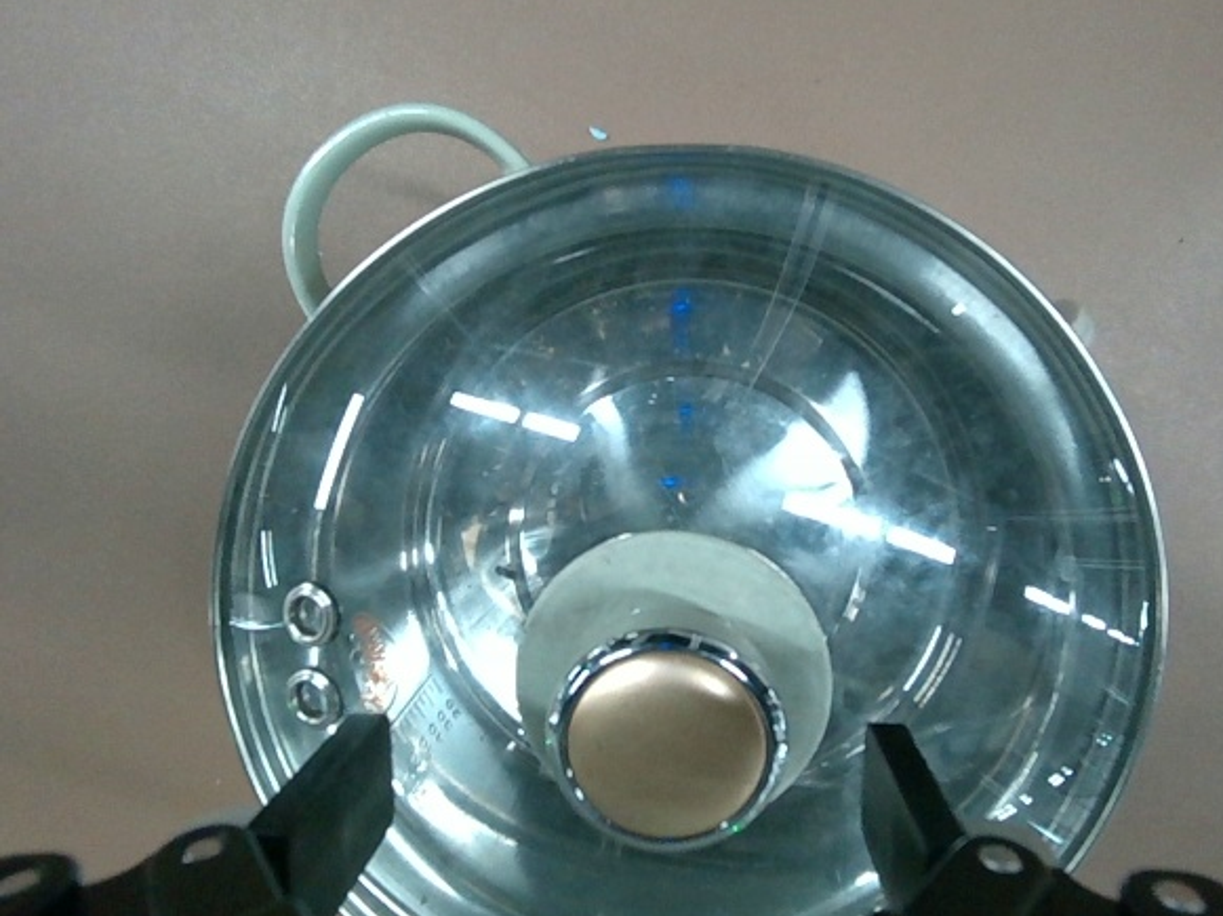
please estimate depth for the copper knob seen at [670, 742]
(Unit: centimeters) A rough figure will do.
15 cm
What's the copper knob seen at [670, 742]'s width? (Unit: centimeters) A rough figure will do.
4 cm
